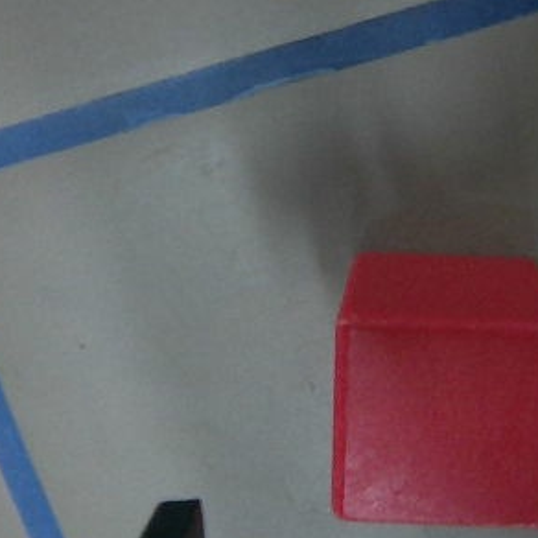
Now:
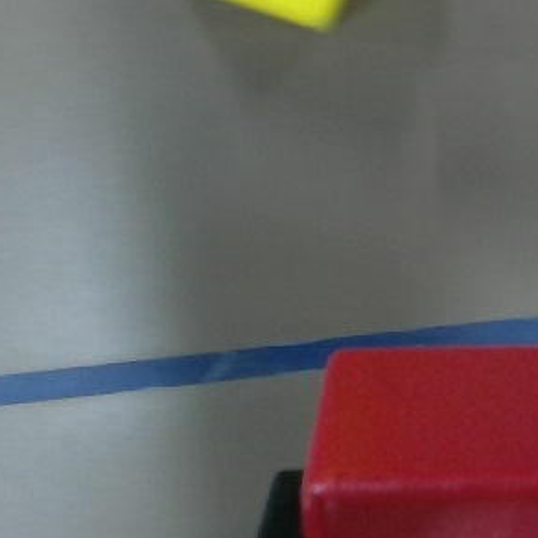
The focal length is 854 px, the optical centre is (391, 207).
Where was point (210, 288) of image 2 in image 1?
out of view
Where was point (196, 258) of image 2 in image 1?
out of view
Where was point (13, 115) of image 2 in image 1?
out of view
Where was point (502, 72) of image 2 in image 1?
out of view
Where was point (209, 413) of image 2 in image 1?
out of view
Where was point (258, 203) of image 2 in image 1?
out of view
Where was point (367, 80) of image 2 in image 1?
out of view
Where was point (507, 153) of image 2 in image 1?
out of view
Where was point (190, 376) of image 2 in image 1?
out of view
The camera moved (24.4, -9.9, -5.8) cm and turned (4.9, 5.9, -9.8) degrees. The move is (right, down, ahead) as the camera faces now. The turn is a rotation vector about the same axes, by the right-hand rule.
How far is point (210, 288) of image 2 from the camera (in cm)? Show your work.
Same point in image 1: out of view, so can't triangulate
Estimated depth ≈ 27.3 cm
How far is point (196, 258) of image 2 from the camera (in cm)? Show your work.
Same point in image 1: out of view, so can't triangulate
Estimated depth ≈ 27.1 cm
